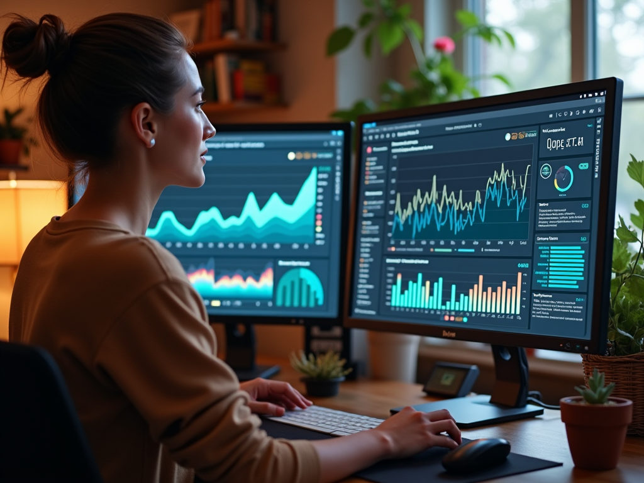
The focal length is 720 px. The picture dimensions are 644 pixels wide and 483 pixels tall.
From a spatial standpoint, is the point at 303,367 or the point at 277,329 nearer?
the point at 303,367

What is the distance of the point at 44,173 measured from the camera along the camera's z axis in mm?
2213

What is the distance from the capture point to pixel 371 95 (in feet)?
8.84

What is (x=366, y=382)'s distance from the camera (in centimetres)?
173

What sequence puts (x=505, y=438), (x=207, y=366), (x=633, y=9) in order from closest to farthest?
(x=207, y=366)
(x=505, y=438)
(x=633, y=9)

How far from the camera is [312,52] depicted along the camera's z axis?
8.88 ft

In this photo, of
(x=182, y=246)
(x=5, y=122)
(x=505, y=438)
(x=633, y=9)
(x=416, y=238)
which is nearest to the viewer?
(x=505, y=438)

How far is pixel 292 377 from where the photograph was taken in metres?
1.77

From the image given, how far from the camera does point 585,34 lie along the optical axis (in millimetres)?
2230

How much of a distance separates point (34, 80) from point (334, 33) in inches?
56.0

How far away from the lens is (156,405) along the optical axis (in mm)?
813

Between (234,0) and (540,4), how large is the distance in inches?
46.4

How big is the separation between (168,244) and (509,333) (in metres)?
0.86

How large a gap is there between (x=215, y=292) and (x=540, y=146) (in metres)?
0.83

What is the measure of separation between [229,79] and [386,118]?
1475 millimetres

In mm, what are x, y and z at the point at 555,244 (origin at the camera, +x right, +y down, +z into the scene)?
(391, 6, 1211)

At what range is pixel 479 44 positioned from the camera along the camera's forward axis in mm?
2592

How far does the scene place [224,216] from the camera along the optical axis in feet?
5.65

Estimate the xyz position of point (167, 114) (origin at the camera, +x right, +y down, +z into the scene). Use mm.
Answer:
(-226, -187, 1060)

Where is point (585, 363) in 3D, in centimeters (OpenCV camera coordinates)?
(45, 21, 125)

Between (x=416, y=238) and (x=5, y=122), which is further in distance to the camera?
(x=5, y=122)

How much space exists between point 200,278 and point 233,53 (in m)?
1.47
